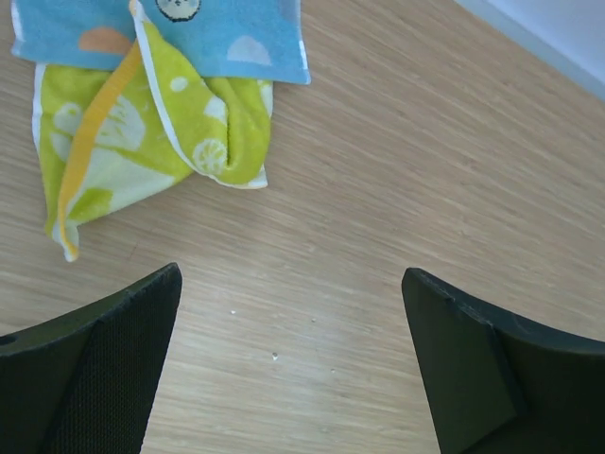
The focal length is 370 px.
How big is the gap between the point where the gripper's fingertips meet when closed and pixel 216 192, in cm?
21.3

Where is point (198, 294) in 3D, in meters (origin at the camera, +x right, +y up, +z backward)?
(-0.096, -0.060, -0.340)

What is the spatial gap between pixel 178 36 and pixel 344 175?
0.20m

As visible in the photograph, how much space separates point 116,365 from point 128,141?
0.830 feet

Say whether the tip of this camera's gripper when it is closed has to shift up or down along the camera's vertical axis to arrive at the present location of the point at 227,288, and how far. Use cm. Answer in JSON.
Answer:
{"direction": "down", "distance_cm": 3.8}

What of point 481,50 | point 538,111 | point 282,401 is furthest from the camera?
point 538,111

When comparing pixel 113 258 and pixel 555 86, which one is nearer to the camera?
pixel 113 258

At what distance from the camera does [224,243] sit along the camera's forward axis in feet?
1.13

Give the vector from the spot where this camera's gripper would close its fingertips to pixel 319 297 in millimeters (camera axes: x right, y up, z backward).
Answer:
(19, -51, -228)

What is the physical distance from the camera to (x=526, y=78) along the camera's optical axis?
45.7 centimetres

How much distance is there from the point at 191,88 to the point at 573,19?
17.27 inches

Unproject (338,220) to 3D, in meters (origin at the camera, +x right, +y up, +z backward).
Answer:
(0.036, 0.008, -0.381)

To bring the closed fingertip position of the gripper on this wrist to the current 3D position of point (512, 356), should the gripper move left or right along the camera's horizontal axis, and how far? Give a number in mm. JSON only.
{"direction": "right", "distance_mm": 46}

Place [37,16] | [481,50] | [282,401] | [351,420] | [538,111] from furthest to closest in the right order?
[538,111] > [481,50] > [351,420] > [282,401] > [37,16]

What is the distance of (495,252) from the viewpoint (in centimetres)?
44.8

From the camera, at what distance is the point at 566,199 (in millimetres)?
484

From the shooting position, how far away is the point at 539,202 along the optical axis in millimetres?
469

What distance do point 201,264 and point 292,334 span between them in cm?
11.4

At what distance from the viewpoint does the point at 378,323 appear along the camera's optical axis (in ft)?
1.31

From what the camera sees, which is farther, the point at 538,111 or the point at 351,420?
the point at 538,111

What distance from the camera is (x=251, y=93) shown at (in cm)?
32.0

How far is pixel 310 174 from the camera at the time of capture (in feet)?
1.21

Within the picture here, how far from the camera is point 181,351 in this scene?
337mm

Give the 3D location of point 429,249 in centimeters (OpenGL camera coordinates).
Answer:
(14.2, -2.3, -41.7)

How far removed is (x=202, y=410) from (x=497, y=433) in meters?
0.32

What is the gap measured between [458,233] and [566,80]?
0.26 meters

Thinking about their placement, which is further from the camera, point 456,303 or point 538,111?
point 538,111
